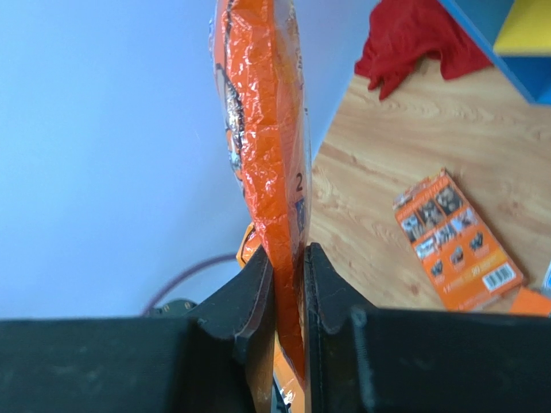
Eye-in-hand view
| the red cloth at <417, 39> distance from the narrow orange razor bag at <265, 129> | 60.4 centimeters |
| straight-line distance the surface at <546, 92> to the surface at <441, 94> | 15.5 centimeters |
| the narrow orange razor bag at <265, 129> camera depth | 9.7 centimeters |
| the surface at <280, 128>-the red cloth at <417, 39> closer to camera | the surface at <280, 128> |
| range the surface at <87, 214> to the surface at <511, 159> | 68.6 centimeters |
